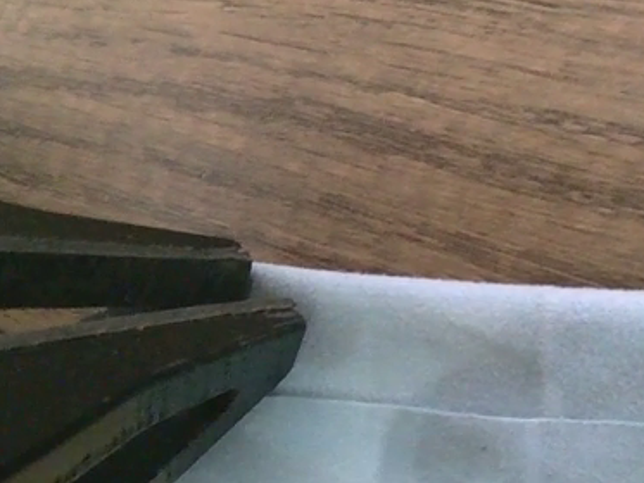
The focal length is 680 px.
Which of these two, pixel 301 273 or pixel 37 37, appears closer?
pixel 301 273

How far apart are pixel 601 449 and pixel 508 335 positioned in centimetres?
2.0

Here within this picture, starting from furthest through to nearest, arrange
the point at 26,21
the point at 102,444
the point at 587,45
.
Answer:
the point at 26,21
the point at 587,45
the point at 102,444

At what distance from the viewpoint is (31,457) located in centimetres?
6.4

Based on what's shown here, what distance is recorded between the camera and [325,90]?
118 millimetres

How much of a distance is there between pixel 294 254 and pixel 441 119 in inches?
1.33

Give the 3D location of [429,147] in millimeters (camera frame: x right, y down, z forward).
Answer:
(17, -15, 107)

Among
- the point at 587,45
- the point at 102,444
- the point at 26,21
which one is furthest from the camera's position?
the point at 26,21

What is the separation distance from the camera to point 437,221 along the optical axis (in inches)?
4.14

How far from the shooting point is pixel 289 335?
10.5cm

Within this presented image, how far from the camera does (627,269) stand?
0.090 metres

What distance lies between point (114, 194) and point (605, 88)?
0.094 metres

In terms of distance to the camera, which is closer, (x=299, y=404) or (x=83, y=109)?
(x=299, y=404)

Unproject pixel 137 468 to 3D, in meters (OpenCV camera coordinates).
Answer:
(-0.026, 0.032, 0.096)

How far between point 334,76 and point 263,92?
1.4 centimetres

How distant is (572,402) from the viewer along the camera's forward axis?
9.0 centimetres

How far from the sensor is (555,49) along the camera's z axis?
0.098 meters

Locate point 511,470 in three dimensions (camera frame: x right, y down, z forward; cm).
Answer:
(2.7, 3.3, 9.3)

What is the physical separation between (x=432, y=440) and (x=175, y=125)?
0.076 meters

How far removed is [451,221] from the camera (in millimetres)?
104

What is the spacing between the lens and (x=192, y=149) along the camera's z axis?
13.1 cm

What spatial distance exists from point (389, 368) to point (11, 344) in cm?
5.4
